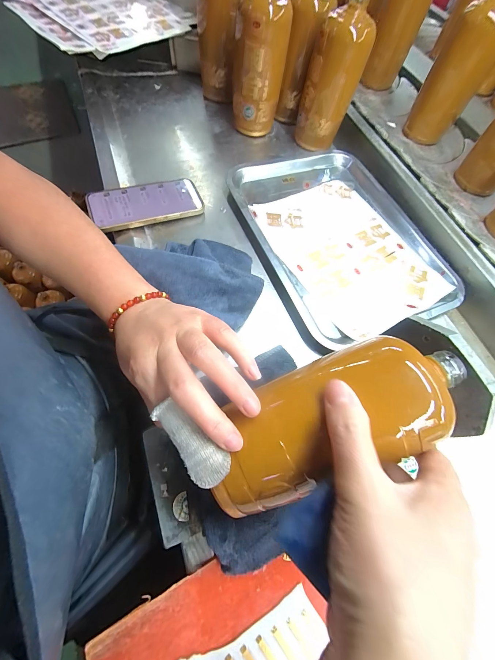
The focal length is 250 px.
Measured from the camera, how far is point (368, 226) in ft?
1.387

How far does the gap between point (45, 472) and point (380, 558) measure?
7.18 inches

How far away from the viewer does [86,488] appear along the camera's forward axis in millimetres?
180

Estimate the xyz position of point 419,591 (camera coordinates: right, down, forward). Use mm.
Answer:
(65, 98, 95)

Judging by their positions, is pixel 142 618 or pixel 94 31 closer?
pixel 142 618

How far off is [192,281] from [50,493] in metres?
0.209

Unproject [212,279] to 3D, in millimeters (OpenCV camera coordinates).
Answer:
(-40, -57, 285)

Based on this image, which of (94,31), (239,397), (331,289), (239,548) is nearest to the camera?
(239,397)

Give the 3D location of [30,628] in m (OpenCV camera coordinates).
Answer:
(-0.105, 0.144, 0.122)

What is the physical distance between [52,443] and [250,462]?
12.8cm

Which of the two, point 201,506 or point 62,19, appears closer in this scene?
point 201,506

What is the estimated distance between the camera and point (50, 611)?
135 millimetres

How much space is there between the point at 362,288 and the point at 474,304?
0.172 m

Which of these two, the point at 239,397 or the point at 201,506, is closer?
the point at 239,397

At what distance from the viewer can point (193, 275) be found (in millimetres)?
282

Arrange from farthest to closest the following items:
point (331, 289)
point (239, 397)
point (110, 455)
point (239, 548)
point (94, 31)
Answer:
point (94, 31), point (331, 289), point (110, 455), point (239, 548), point (239, 397)

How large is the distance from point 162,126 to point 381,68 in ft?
1.718

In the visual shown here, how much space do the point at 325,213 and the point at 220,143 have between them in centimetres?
24.5

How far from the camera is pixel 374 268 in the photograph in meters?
0.389

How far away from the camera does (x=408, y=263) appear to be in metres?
0.400

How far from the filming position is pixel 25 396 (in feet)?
0.519

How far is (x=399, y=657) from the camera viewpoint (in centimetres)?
8.6

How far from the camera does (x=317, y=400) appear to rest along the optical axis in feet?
0.526
